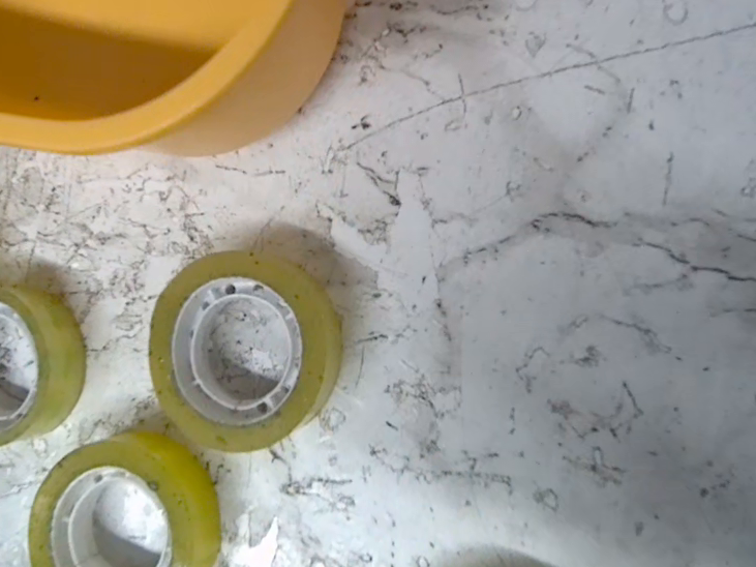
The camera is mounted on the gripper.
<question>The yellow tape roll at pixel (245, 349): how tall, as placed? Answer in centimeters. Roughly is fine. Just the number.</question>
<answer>2</answer>
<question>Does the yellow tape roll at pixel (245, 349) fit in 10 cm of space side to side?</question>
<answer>Yes.</answer>
